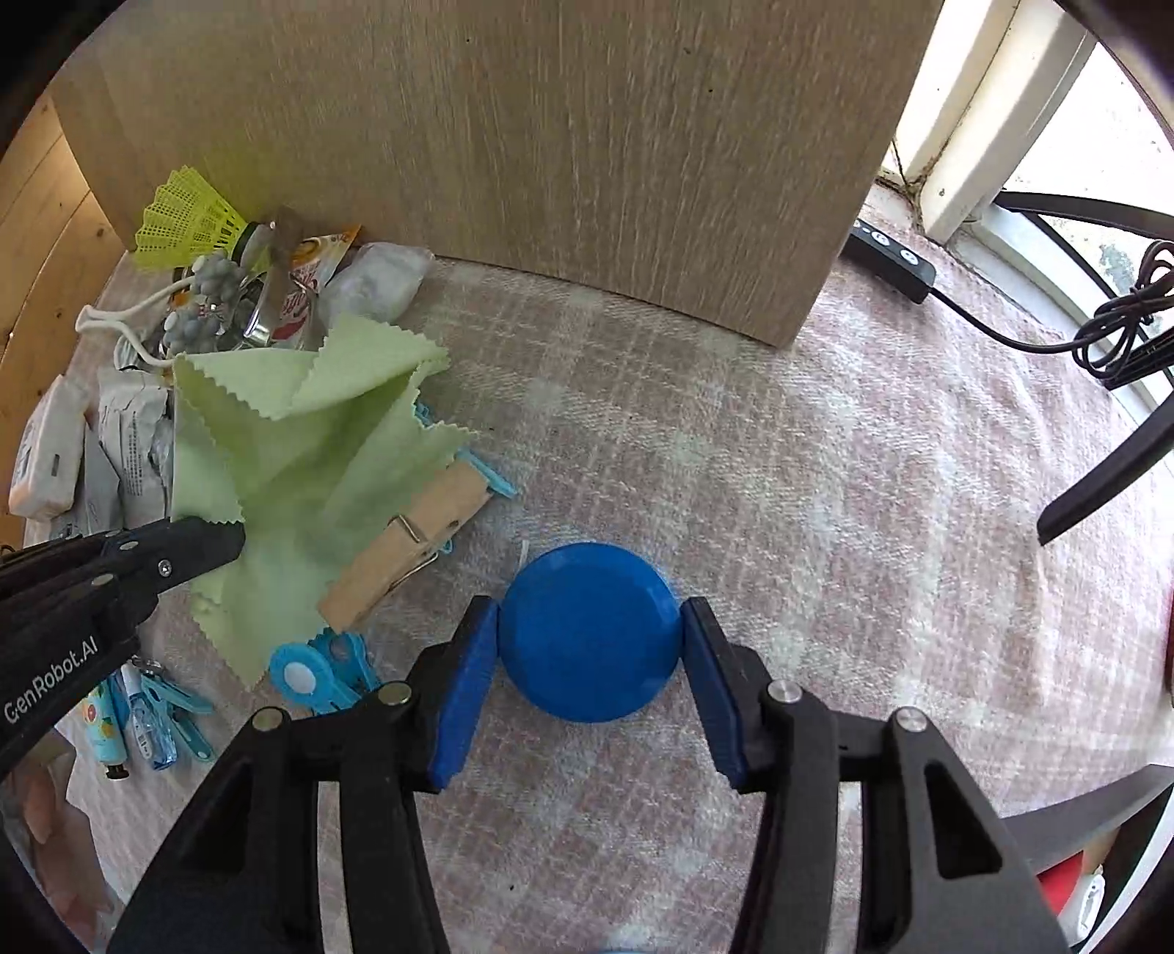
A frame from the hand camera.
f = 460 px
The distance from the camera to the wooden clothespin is four inches.
